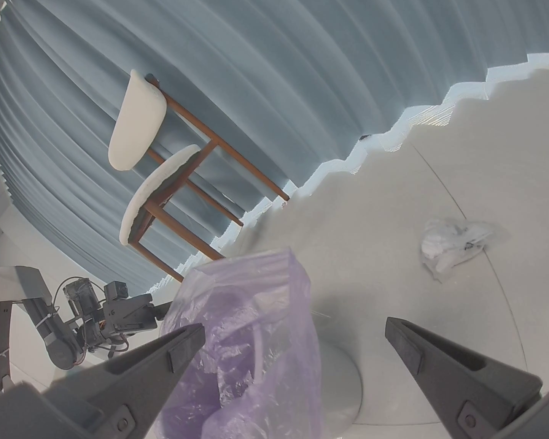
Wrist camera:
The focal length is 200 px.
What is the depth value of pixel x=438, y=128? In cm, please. Roughly 43.8 cm.
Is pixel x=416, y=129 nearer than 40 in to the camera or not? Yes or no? Yes.
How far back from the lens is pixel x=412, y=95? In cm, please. Pixel x=412, y=95 sits about 49.7 cm away.
